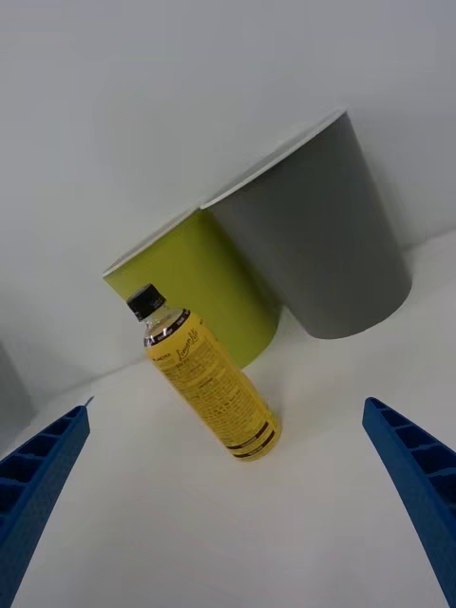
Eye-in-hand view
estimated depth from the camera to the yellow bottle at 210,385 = 35cm
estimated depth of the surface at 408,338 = 40cm
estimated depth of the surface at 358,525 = 27cm
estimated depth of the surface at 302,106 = 50cm
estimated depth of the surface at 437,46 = 43cm
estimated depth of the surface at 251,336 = 55cm
